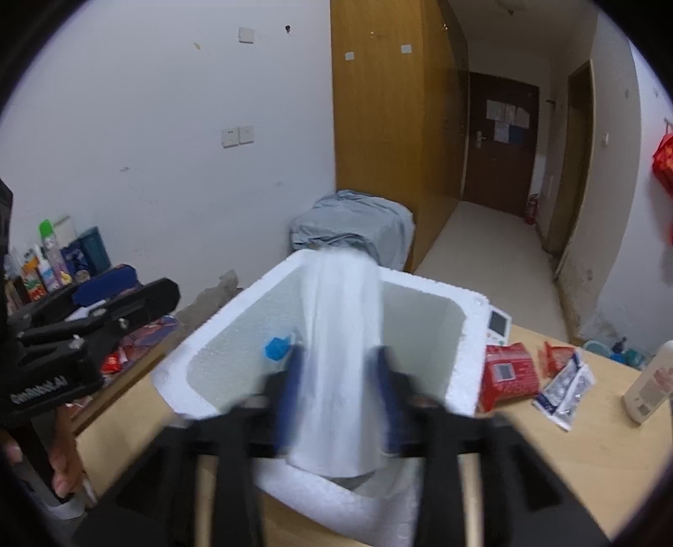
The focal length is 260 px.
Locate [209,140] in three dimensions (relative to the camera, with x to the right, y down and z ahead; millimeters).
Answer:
(-522, -593, 834)

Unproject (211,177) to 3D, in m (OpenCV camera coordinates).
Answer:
(-0.525, -0.455, 0.915)

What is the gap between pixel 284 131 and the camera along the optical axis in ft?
3.744

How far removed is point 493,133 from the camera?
265.4 cm

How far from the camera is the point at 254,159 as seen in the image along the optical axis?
1.067 metres

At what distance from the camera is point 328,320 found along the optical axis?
14.8 centimetres

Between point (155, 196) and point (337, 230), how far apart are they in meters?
0.875

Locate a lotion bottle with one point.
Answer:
[649,386]

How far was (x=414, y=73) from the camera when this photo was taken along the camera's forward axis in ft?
3.303

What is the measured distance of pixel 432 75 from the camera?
111.1 cm

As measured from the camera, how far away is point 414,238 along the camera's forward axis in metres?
1.603

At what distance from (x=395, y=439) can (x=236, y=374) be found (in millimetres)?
140

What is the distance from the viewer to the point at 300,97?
1.124 metres

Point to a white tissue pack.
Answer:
(340, 358)

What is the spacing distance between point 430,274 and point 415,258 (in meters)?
0.210

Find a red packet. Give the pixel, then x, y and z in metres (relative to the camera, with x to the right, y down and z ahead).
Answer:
[509,374], at (0.194, 0.099, 0.231)

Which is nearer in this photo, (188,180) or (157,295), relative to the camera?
(157,295)

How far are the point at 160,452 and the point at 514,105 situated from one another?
4.164m

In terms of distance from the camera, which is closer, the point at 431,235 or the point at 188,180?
the point at 188,180

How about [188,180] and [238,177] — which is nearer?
[188,180]

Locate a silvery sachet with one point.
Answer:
(565,386)
